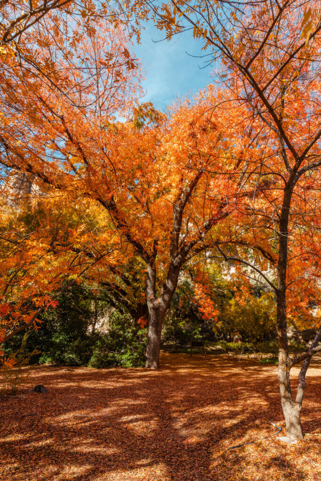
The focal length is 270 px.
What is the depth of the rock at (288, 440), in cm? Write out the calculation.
Opposite edges: (276, 437), (297, 442)
Real size ≈ 28.6 cm
Size in the image = sqrt((297 - 276)^2 + (442 - 437)^2) = 22 px
Distance = focal length * real size / size in the image = 270 * 28.6 / 22 = 351.0 cm
